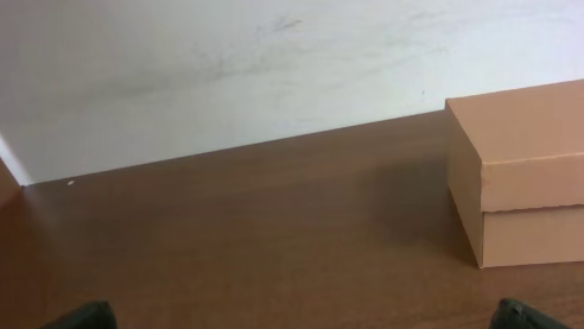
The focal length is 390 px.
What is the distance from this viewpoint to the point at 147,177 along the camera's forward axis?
2.029 feet

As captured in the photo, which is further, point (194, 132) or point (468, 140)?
point (194, 132)

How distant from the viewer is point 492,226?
0.285m

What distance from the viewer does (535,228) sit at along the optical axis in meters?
0.281

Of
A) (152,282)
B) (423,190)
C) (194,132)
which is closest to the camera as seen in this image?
(152,282)

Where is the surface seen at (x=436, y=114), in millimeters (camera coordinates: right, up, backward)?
(222, 76, -587)

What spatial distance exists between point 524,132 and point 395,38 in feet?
1.053

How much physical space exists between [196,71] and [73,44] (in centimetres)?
18.5

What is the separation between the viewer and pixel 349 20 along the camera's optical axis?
55.1 cm

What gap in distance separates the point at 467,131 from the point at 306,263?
0.183 m

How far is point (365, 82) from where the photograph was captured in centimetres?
59.3

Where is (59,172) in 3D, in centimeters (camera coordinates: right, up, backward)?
(-41.4, -1.6, -70.1)

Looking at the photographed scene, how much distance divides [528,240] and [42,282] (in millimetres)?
491

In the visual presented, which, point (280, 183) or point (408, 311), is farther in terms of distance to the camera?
point (280, 183)

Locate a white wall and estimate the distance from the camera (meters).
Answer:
(281,38), 0.569 meters

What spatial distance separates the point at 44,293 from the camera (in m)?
0.412

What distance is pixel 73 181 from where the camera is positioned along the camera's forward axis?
2.234 ft

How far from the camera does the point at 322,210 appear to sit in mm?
431
